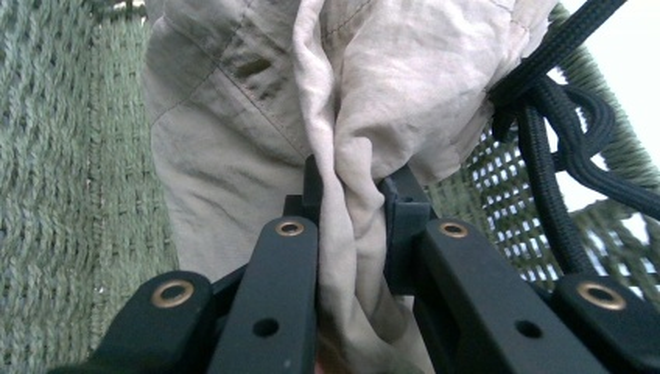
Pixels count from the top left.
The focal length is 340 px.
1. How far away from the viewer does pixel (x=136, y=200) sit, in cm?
~20.9 centimeters
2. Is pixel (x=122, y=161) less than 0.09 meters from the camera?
No
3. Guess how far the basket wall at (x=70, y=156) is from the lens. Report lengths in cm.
~19.2 centimeters
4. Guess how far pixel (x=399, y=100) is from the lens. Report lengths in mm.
~88 millimeters
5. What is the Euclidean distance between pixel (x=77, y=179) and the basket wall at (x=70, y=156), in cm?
~1.4 centimeters
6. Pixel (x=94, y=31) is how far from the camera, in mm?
~245 millimeters
